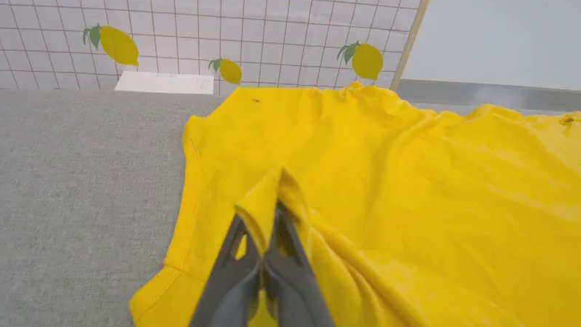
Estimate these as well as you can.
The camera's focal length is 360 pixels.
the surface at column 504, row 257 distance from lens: 24.5 cm
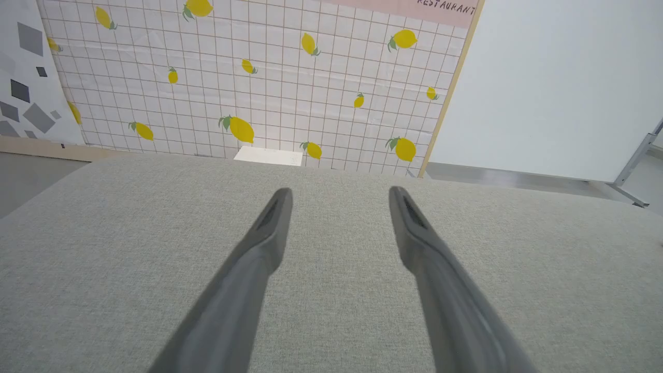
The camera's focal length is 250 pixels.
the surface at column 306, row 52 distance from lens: 75.9 cm
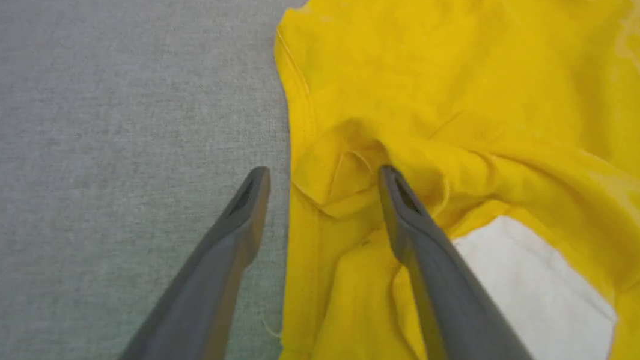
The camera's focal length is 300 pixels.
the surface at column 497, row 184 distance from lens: 11.1 cm
